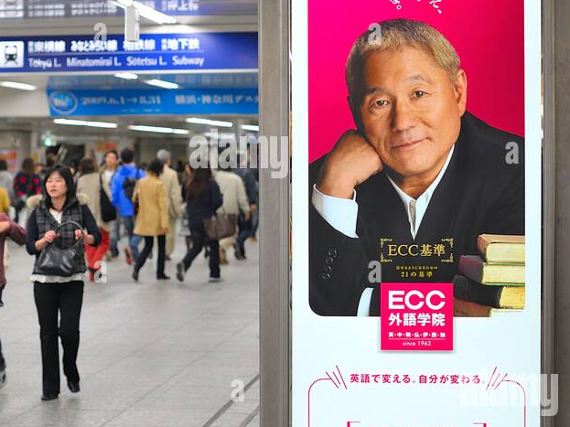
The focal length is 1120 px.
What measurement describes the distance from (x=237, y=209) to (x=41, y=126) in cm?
2154

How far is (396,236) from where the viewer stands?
3.71 meters

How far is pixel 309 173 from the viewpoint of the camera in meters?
3.72

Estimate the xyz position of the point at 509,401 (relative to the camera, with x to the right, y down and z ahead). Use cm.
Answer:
(74, 62, 373)

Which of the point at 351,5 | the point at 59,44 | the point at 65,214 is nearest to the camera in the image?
the point at 351,5

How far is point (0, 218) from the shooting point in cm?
843

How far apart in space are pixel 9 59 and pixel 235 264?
689 cm

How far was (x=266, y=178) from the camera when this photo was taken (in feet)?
12.2

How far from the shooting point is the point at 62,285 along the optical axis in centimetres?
817

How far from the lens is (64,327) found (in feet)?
27.0

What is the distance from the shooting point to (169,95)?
19.4 meters

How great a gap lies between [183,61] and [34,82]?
39.3 ft

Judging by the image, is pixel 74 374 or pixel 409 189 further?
pixel 74 374

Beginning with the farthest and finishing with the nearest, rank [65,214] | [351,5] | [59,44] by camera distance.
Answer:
1. [59,44]
2. [65,214]
3. [351,5]

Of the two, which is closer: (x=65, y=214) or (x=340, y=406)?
(x=340, y=406)

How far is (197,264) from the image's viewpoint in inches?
786

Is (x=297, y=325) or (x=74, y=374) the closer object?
(x=297, y=325)

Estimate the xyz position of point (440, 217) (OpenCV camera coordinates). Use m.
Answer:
(0.51, 0.01, 3.71)

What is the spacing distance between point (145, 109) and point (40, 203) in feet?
34.6

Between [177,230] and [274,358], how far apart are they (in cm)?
2699

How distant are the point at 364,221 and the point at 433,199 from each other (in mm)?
236

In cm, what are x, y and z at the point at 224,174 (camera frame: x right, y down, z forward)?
(-98, -64, 1812)

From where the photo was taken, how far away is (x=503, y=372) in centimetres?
373
